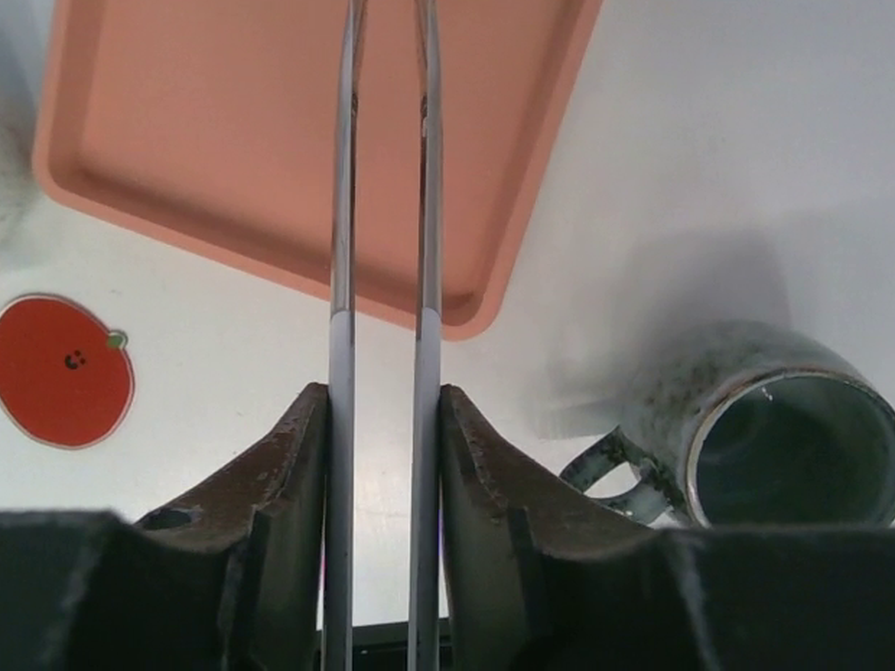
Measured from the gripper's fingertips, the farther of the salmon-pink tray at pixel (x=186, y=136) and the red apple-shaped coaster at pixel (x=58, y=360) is the red apple-shaped coaster.
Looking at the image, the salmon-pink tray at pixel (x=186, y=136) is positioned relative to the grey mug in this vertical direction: up.
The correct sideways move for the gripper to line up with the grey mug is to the right.
